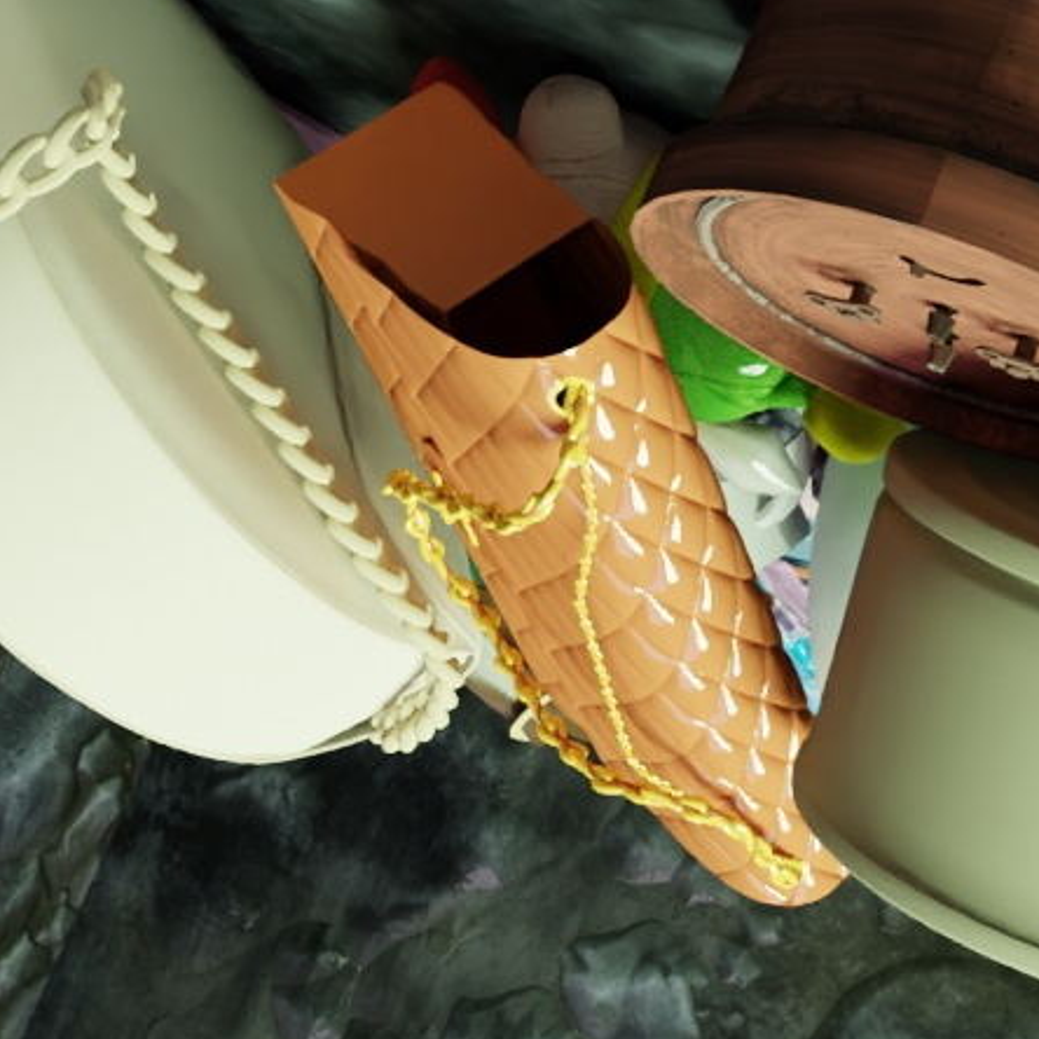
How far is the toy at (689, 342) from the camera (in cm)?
55.1
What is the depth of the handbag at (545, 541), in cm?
47.3
